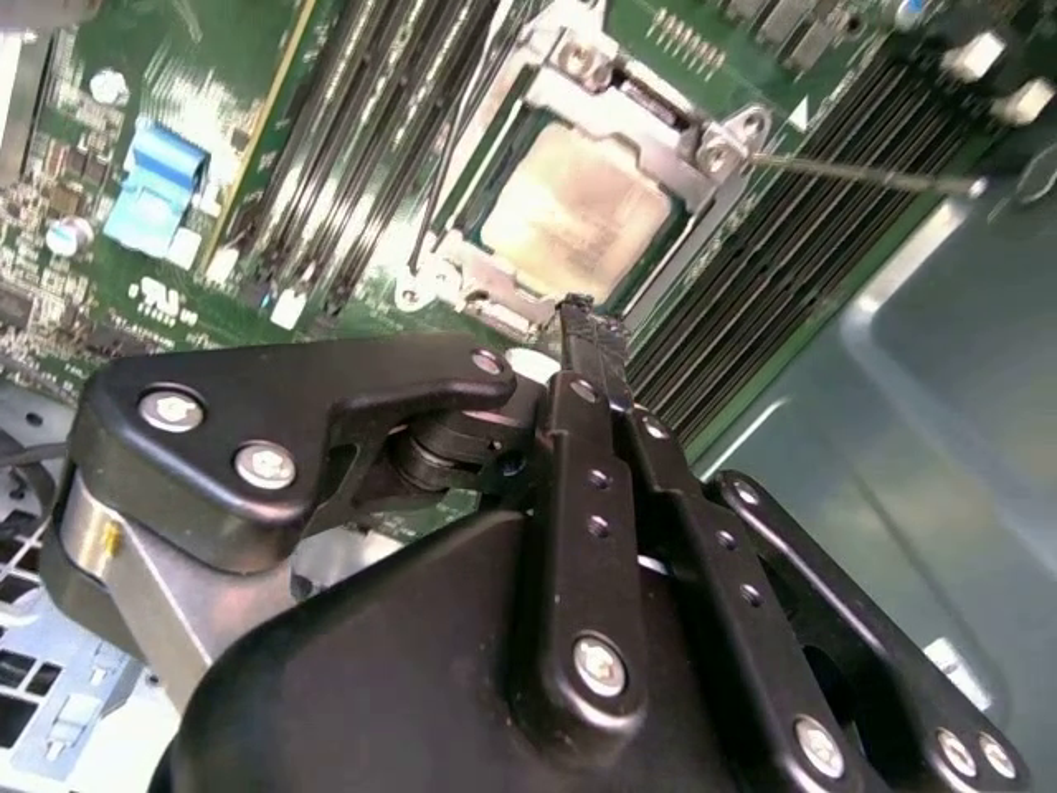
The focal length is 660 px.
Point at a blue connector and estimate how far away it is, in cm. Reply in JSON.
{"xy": [157, 182], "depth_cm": 17.7}
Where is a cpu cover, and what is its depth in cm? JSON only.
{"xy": [727, 141], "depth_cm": 17.7}
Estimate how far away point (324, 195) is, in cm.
18.1
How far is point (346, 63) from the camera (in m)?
0.163
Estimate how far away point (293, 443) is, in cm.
7.5
